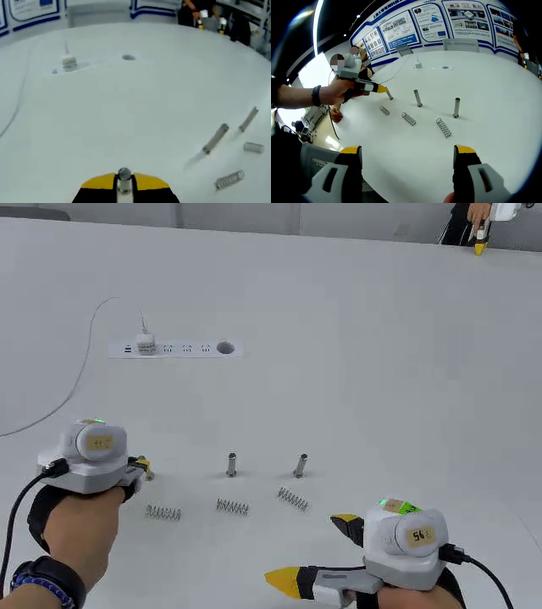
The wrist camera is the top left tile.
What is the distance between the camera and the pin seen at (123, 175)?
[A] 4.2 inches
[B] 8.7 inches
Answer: A
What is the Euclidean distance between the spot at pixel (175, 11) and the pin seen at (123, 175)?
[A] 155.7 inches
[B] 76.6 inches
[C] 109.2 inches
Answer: C
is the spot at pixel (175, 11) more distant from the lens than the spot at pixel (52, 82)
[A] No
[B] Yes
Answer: B
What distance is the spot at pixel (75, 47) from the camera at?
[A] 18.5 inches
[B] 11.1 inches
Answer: A
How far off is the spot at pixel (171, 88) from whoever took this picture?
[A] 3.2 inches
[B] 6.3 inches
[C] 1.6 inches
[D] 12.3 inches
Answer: D
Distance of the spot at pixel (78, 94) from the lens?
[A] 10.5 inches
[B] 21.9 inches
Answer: A
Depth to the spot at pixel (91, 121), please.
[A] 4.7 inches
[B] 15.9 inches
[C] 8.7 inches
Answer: C
